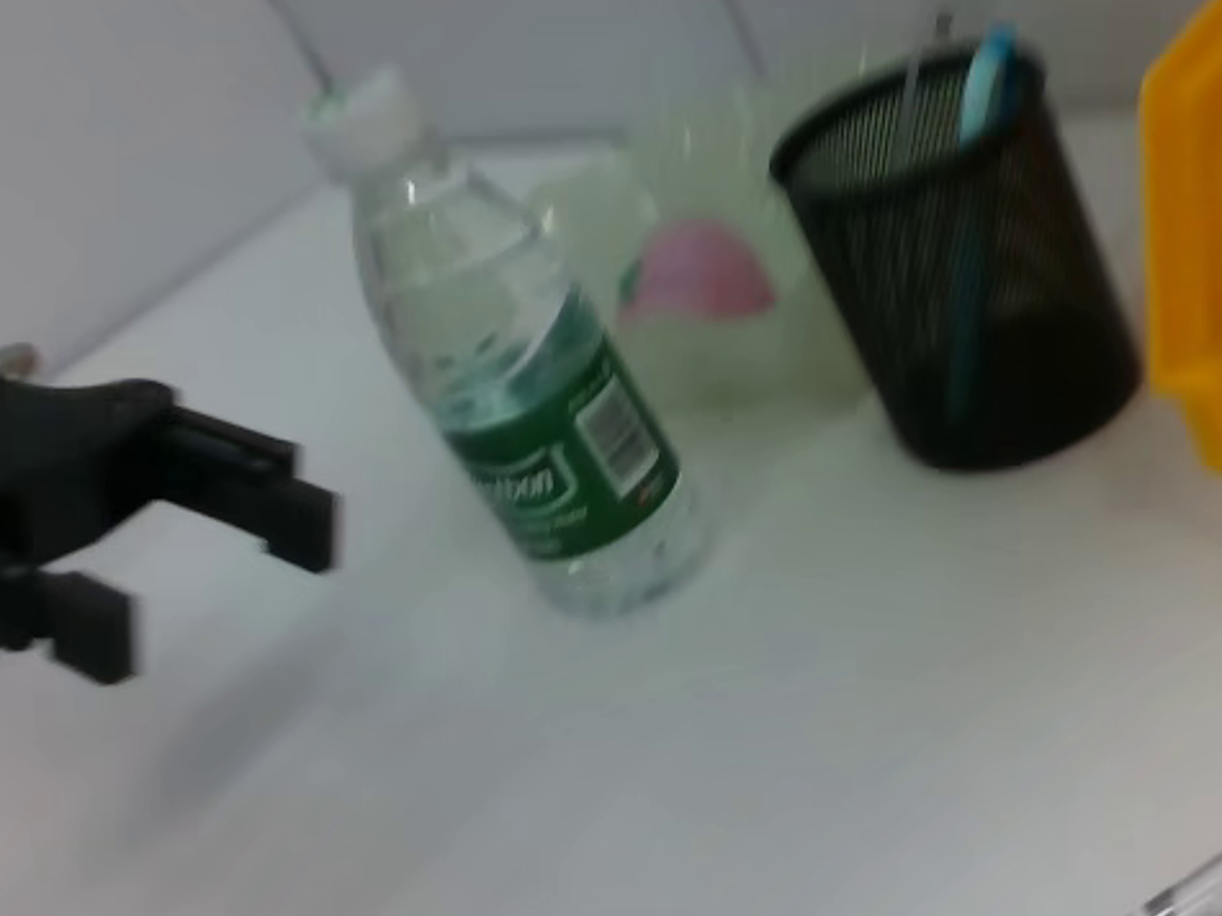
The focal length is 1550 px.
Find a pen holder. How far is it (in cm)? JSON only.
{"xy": [958, 256], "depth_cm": 42.5}
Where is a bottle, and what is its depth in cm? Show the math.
Location: (490, 328)
Endpoints: (354, 91), (645, 601)
Apparent size = √((645 - 354)² + (601 - 91)²) = 587 px
Actual size ≈ 17.6 cm
Distance = focal length × actual size / apparent size = 1550 × 17.6 / 587 = 46.5 cm
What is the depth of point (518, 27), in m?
0.86
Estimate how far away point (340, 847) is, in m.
0.46
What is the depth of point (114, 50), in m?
0.96
